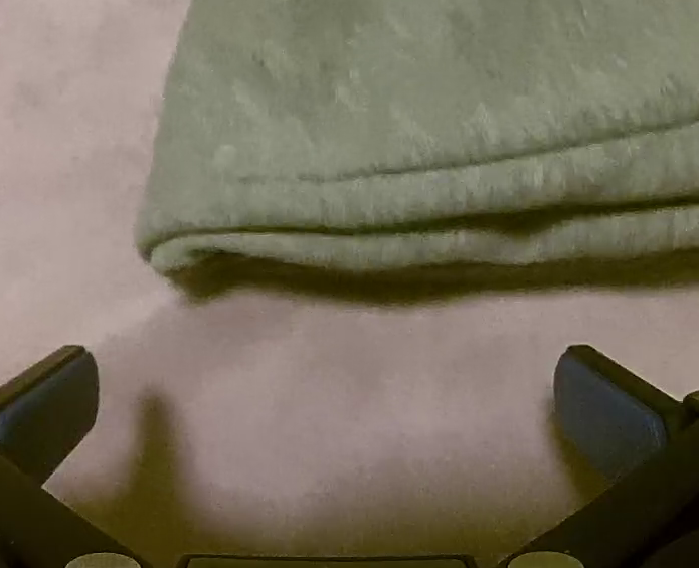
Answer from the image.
(1) I'd like the distance from the camera to pixel (471, 469). Report lengths in centimetres.
Solution: Pixel (471, 469) sits about 17.3cm away.
(2) Determine whether pixel (79, 19) is located at a distance greater than 50cm from the camera. Answer yes or no.
Solution: no
(3) Depth-wise, which is further back, pixel (226, 29) or pixel (10, 2)?
Solution: That's pixel (10, 2).
(4) What depth does the camera see pixel (256, 111) at, in centimetres?
Solution: The camera is 18.5cm from pixel (256, 111).
(5) 10cm: is pixel (649, 228) farther than that from the camera? Answer yes or no.
Solution: yes
(6) Estimate the distance between the camera and pixel (276, 72). Report lengths in centimetres.
Solution: Its depth is about 18.6cm.
